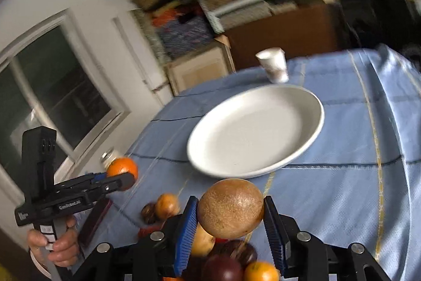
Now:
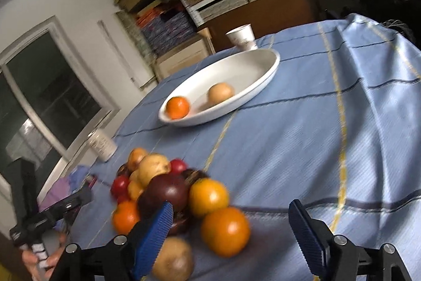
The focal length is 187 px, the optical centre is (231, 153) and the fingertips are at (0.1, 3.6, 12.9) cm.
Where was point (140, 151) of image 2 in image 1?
[171, 199]
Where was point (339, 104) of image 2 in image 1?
[380, 182]
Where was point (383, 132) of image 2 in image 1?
[412, 220]
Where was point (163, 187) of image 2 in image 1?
[219, 272]
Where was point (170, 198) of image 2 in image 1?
out of view
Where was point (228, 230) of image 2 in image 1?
out of view
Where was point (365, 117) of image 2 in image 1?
[402, 206]
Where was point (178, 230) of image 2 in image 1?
out of view
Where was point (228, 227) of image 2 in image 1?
out of view
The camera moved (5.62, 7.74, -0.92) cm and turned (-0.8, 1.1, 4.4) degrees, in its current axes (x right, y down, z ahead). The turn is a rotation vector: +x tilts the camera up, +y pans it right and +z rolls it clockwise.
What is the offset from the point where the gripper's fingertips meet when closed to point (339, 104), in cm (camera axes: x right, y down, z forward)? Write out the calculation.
Same point in image 1: (380, 182)
Lens distortion: too large to triangulate
Depth ~ 19.2 cm
Right of the camera ~ 13.0 cm
Down from the camera ~ -5.8 cm
From the fingertips = (right, down, depth) - fingertips = (13.0, -5.8, 19.2) - (0.1, 3.6, 12.9) = (12.9, -9.4, 6.3) cm
If I closed now, would that point be between the fingertips? no
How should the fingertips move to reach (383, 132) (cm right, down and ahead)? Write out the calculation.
Same point in image 1: (412, 220)
Lens distortion: too large to triangulate
Depth ~ 13.2 cm
Right of the camera ~ 14.2 cm
Down from the camera ~ -1.9 cm
From the fingertips = (right, down, depth) - fingertips = (14.2, -1.9, 13.2) - (0.1, 3.6, 12.9) = (14.1, -5.5, 0.3) cm
If I closed now, would that point be between the fingertips? no
